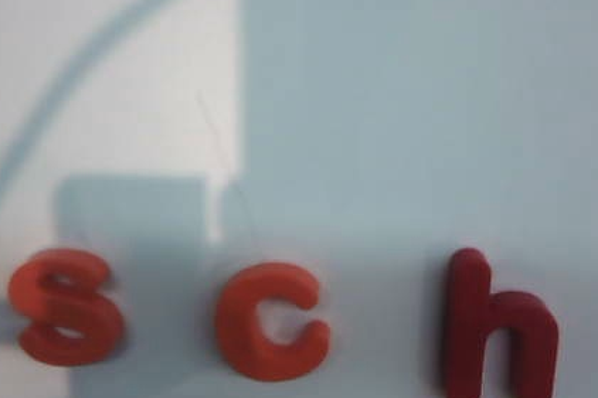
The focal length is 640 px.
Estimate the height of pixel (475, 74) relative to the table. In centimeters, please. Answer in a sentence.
Pixel (475, 74) is 0.0 centimeters above the table.
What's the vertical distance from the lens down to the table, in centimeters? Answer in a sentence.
The camera is 12.0 centimeters above the table.
